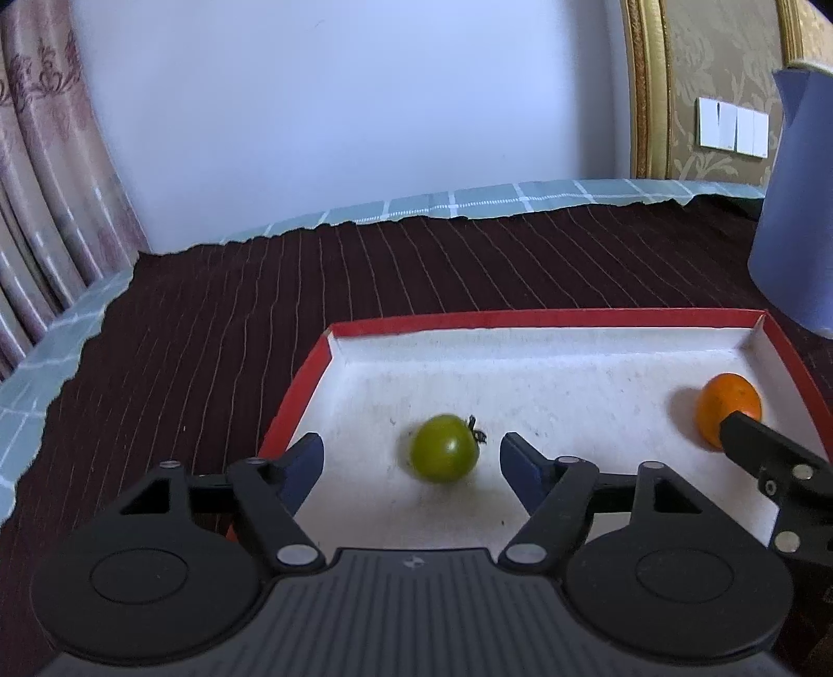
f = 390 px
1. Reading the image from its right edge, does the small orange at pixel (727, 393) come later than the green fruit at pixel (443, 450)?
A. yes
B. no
B
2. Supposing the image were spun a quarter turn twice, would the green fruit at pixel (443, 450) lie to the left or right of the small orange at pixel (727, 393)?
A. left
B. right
B
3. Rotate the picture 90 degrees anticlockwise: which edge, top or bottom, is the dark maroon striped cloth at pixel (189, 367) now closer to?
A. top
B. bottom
B
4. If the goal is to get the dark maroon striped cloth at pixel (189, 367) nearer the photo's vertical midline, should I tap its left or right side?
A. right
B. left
B
